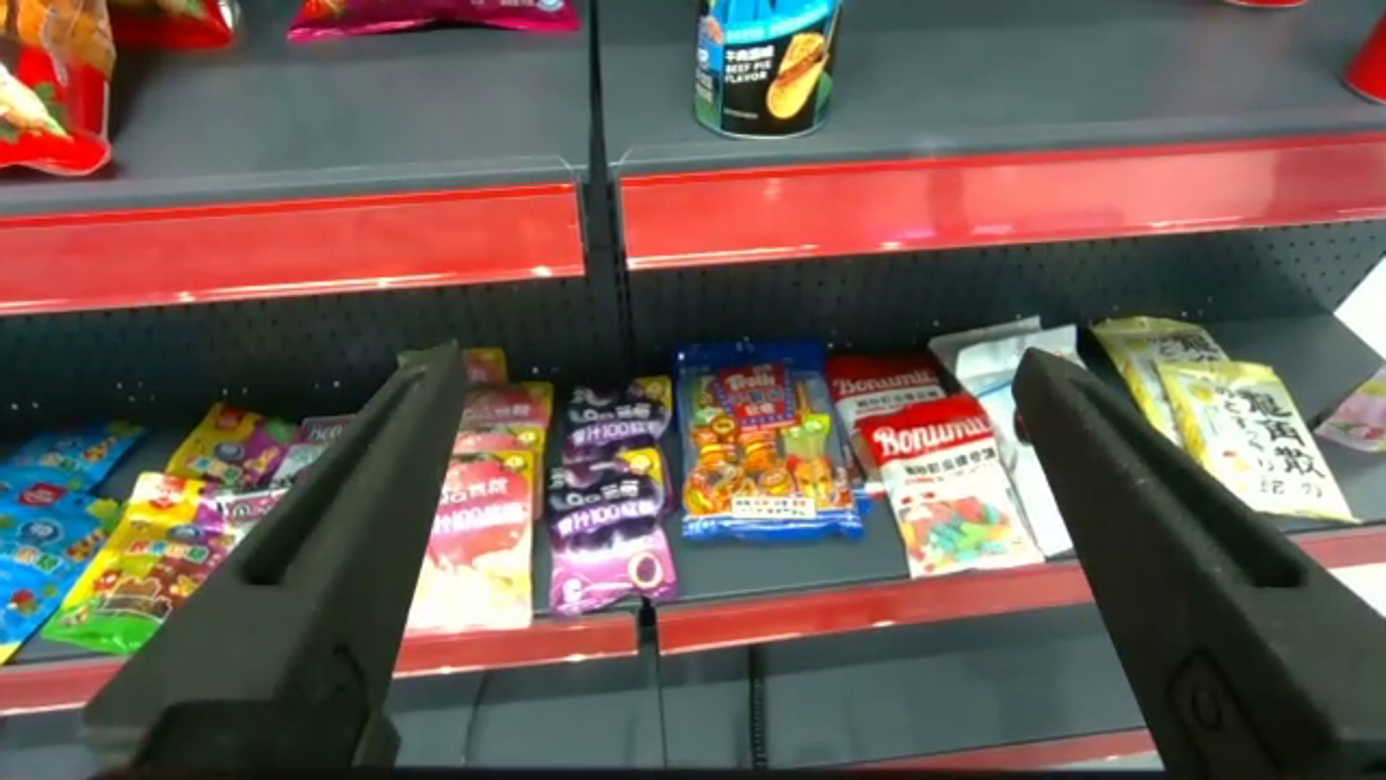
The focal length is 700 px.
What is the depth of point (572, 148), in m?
0.312
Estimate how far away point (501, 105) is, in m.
0.348
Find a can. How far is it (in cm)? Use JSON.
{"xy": [767, 40], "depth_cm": 29.0}
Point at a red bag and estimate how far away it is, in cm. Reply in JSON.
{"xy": [66, 72], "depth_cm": 31.1}
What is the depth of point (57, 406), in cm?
73.1
